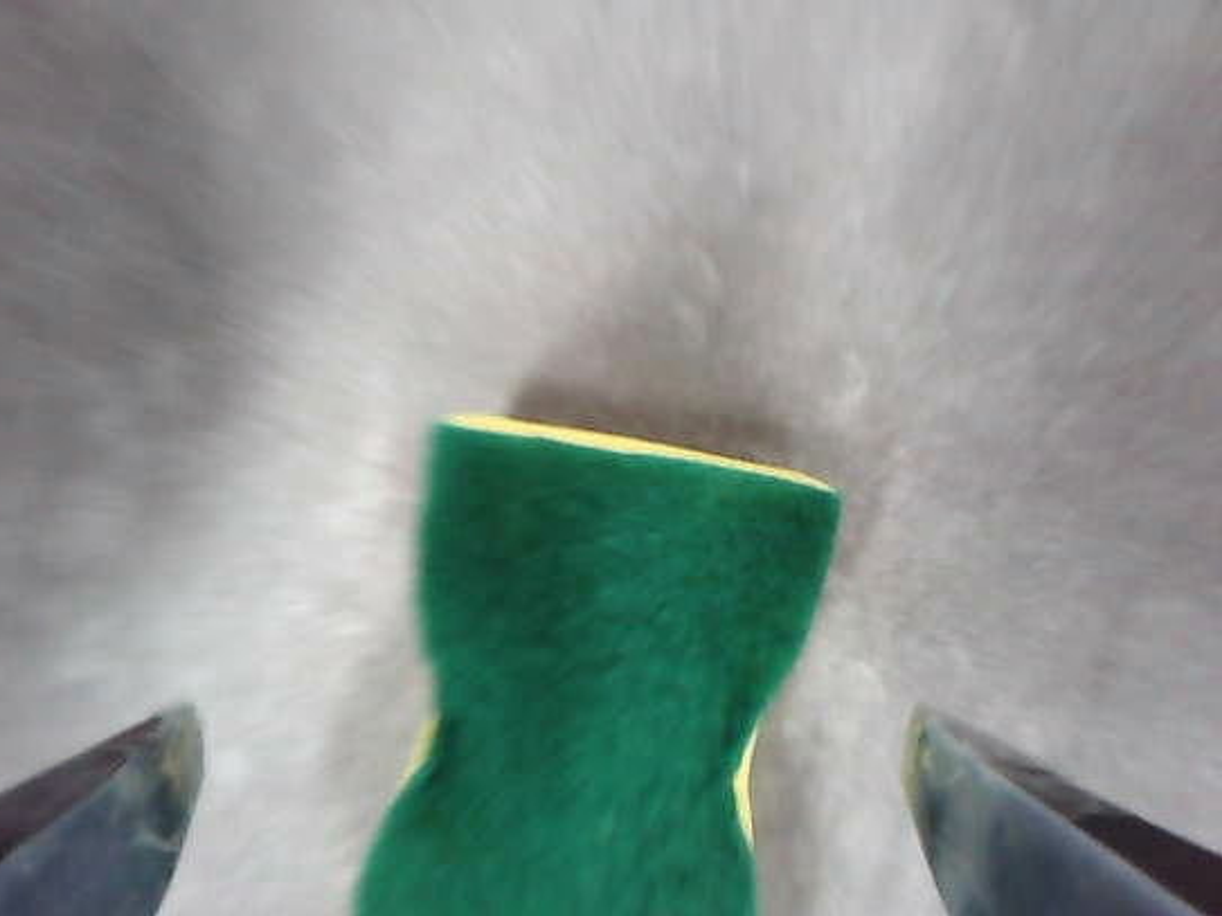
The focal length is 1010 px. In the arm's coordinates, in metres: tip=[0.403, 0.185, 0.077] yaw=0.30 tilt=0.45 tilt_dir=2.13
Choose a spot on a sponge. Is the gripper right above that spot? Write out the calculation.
Sponge: at (622, 586)
Where the gripper would land: (576, 712)
Offset right in the picture ≈ 0.007 m
Offset up in the picture ≈ 0.021 m
Picture right, in the arm's axes = (cos(yaw), sin(yaw)) = (cos(0.30), sin(0.30)) = (0.955, 0.296)
Picture up, in the arm's axes = (-sin(yaw), cos(yaw)) = (-0.296, 0.955)
Move = offset right × picture right + offset up × picture up = 0.007 × (0.955, 0.296) + 0.021 × (-0.296, 0.955) = (0.000, 0.022) m
Target = tip + move = (0.403, 0.185) + (0.000, 0.022) = (0.403, 0.207) m
Length of the move = √(0.000² + 0.022²) = 0.022 m
Lined up (within 0.02 m)? 0.022 ≥ 0.02, so no
